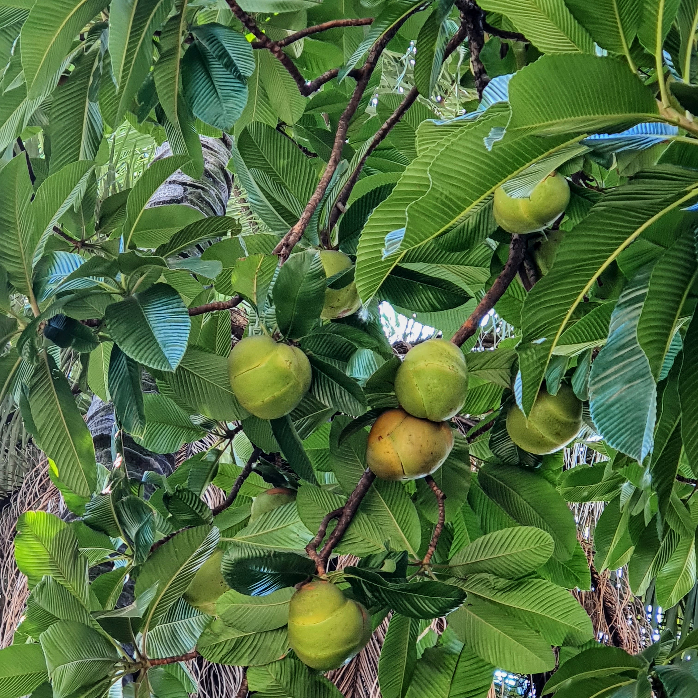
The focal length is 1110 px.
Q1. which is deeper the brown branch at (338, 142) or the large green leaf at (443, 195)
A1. brown branch

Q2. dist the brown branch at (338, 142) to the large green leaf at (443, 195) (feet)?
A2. 1.8

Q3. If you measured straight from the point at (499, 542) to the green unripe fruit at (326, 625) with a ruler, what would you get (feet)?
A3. 1.0

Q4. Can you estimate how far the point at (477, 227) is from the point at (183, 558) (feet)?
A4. 2.2

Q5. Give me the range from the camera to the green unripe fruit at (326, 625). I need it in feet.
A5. 4.8

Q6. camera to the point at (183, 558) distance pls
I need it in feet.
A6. 5.5

